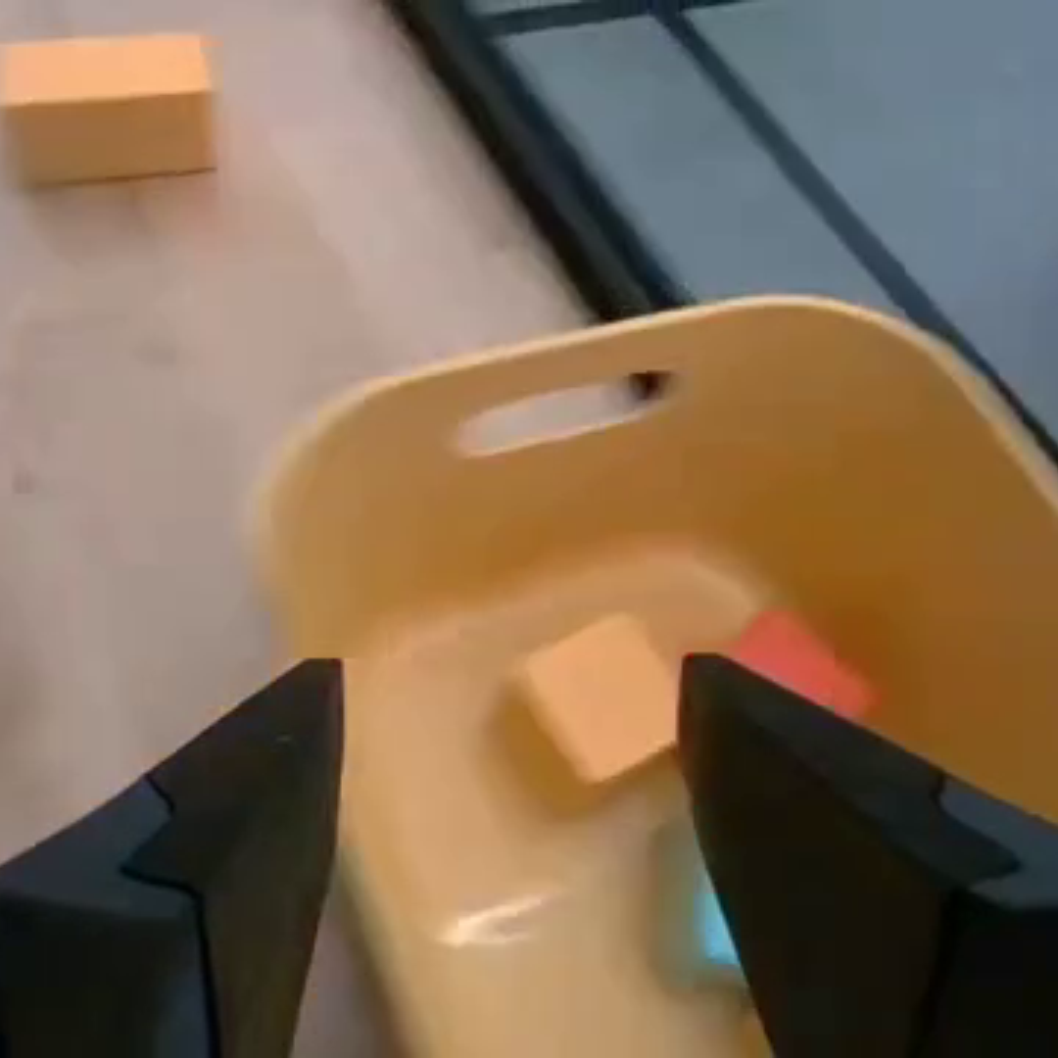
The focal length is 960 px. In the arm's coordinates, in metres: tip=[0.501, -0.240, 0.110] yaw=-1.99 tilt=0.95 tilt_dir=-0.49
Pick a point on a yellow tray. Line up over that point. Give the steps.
Yellow tray: pixel (833, 483)
Going straight down, the gripper lands at: (420, 905)
Error right in the picture ≈ 0.089 m
Error up in the picture ≈ 0.081 m
Picture right, in the arm's axes = (cos(yaw), sin(yaw)) = (cos(-1.99), sin(-1.99)) = (-0.407, -0.913)
Picture up, in the arm's axes = (-sin(yaw), cos(yaw)) = (0.913, -0.407)
Move = error right * picture right + error up * picture up = 0.089 * (-0.407, -0.913) + 0.081 * (0.913, -0.407) = (0.038, -0.114) m
Goal = tip + move = (0.501, -0.240) + (0.038, -0.114) = (0.539, -0.354) m
Length of the move = sqrt(0.038^2 + (-0.114)^2) = 0.120 m
Lined up before the move (within 0.02 m)? 0.120 >= 0.02, so no
